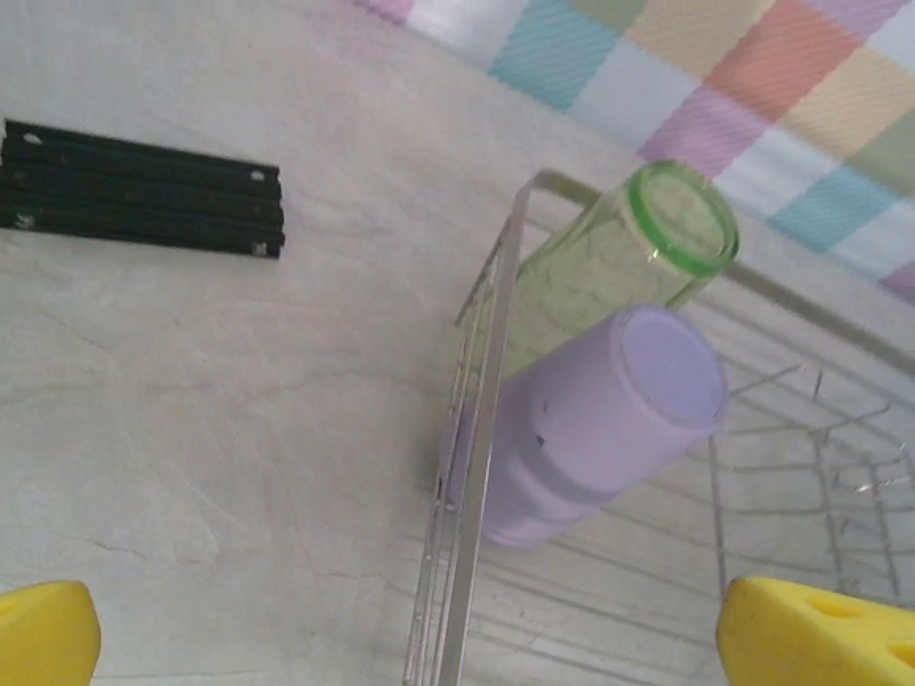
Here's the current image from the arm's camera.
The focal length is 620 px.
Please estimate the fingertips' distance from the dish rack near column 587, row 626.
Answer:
303 millimeters.
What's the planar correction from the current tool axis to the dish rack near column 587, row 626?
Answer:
Right by 107 millimeters / down by 211 millimeters.
